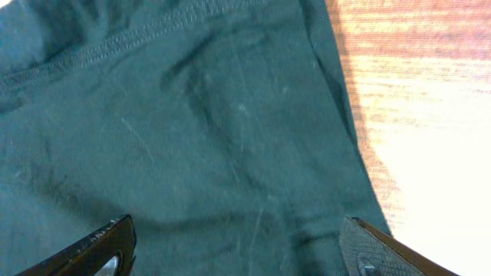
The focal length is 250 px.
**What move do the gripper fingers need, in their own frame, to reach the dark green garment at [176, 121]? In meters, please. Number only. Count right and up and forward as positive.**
[-0.051, 0.004, 0.104]

